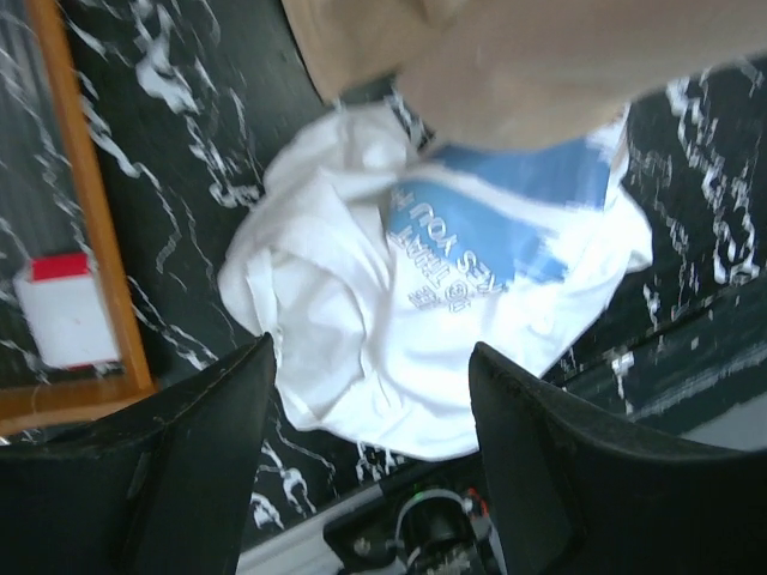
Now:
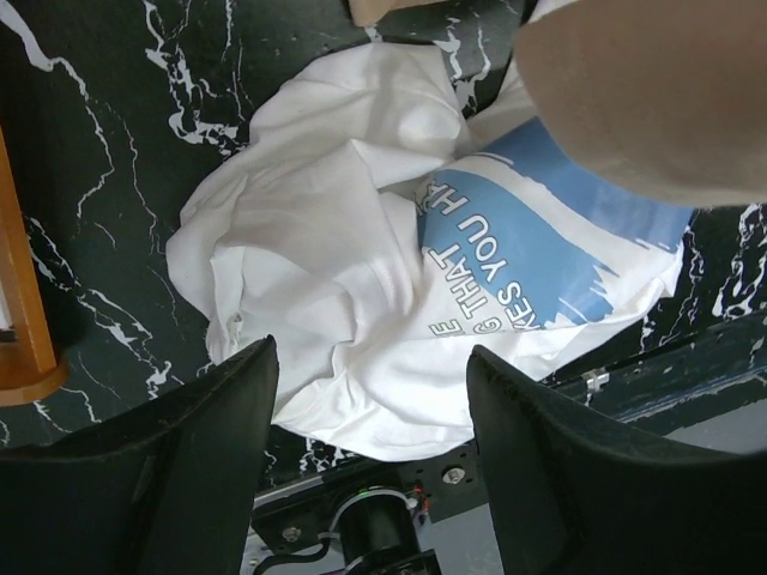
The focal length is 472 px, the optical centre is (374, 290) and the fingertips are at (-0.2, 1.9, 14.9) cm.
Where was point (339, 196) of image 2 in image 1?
[316, 205]
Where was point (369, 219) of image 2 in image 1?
[342, 219]
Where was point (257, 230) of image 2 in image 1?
[266, 239]
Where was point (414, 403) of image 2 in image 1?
[436, 390]
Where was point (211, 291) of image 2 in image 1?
[254, 310]
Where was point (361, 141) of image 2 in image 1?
[327, 168]
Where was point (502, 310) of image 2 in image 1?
[464, 275]
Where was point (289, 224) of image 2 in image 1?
[285, 229]
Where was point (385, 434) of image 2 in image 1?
[424, 431]
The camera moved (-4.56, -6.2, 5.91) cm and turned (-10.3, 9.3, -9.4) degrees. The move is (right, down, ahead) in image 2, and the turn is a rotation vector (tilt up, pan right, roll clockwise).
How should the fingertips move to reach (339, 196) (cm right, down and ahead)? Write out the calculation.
In image 1: (316, 205)
Lens distortion: small
Without the rotation = (316, 205) rotated by (10.3, -9.3, 9.4) degrees = (254, 93)
Parallax in y = 93 - 196 = -103 px
Pixels from centre = 93 - 290 = -197 px
Depth = (focal length · move down - pixels from centre · move ahead) / parallax = (472 · (-6.2) - (-197) · 5.91) / (-103) = (-2926.4 - (-1164.27)) / (-103) = -1762.13 / (-103) = 17.1 cm
Right of the camera = (x - centre x) · depth / focal length = (339 - 374) · 17.1 / 472 = -1.3 cm
Down from the camera = (y - centre y) · depth / focal length = (196 - 290) · 17.1 / 472 = -3.4 cm
Offset = (right, down, depth) - fingertips = (-1.3, -3.4, 17.1) - (-0.2, 1.9, 14.9) = (-1.1, -5.3, 2.2) cm
Would the fingertips close on that exact spot? no
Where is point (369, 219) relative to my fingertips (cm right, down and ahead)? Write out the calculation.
In image 1: (342, 219)
Lens distortion: small
Without the rotation = (342, 219) rotated by (10.3, -9.3, 9.4) degrees = (281, 115)
Parallax in y = 115 - 219 = -104 px
Pixels from centre = 115 - 290 = -175 px
Depth = (focal length · move down - pixels from centre · move ahead) / parallax = (472 · (-6.2) - (-175) · 5.91) / (-104) = (-2926.4 - (-1034.25)) / (-104) = -1892.15 / (-104) = 18.2 cm
Right of the camera = (x - centre x) · depth / focal length = (369 - 374) · 18.2 / 472 = -0.2 cm
Down from the camera = (y - centre y) · depth / focal length = (219 - 290) · 18.2 / 472 = -2.7 cm
Offset = (right, down, depth) - fingertips = (-0.2, -2.7, 18.2) - (-0.2, 1.9, 14.9) = (0.0, -4.6, 3.3) cm
Would the fingertips close on that exact spot? no
